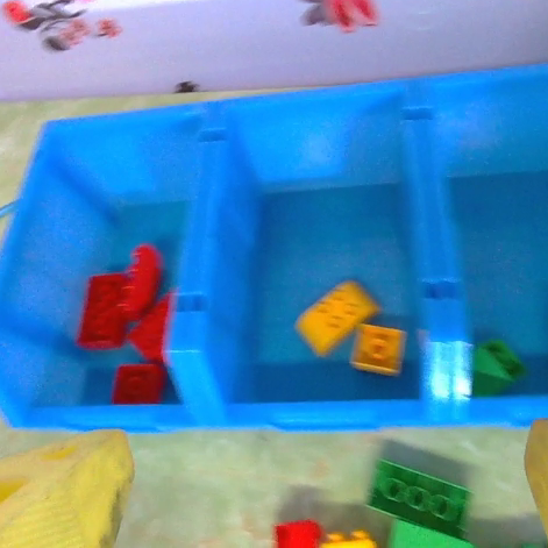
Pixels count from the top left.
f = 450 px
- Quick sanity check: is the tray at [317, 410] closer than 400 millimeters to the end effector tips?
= Yes
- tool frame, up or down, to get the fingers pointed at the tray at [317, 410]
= Down
